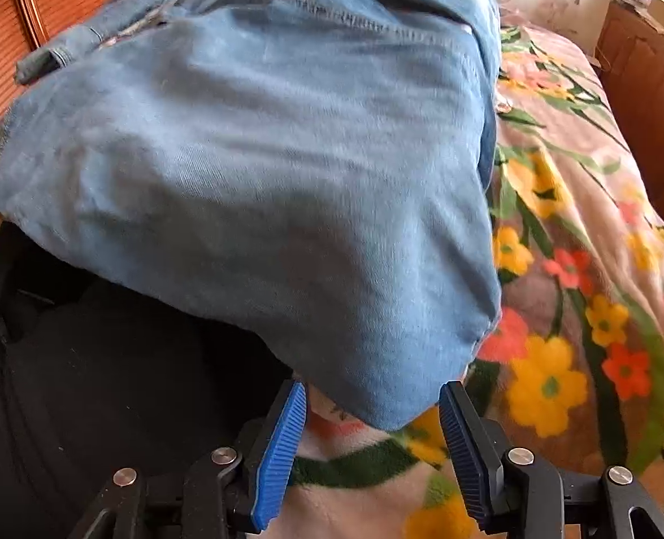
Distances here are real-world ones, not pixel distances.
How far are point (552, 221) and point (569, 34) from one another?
1967 mm

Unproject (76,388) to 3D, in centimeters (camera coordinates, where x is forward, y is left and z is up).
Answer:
(18.8, 18.4, -7.6)

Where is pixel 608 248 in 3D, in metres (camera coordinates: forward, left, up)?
(0.261, -0.262, 0.027)

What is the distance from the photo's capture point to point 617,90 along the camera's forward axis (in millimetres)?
1131

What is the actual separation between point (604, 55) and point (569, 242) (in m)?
1.94

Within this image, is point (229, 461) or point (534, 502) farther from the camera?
point (229, 461)

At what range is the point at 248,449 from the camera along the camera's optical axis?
0.252 ft

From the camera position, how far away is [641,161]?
968 mm

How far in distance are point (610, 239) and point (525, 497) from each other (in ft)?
1.08

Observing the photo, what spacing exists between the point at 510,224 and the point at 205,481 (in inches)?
12.35

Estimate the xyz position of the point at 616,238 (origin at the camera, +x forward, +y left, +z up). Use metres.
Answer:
(0.265, -0.279, 0.039)

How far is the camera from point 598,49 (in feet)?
4.14

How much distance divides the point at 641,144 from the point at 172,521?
66.87 inches

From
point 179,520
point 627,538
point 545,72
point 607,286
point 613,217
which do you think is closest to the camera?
point 627,538

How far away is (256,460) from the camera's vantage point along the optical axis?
0.236 feet

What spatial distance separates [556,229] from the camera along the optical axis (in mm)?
282

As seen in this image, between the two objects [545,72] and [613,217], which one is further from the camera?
[545,72]

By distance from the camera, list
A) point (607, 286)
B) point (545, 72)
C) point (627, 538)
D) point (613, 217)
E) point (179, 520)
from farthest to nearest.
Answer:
point (545, 72) > point (613, 217) > point (607, 286) > point (179, 520) > point (627, 538)

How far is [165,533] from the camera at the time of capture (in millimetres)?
55

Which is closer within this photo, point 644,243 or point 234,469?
point 234,469

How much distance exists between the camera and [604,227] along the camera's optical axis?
27.5 centimetres

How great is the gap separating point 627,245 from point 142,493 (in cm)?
39.9

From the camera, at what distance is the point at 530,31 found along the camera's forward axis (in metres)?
0.91
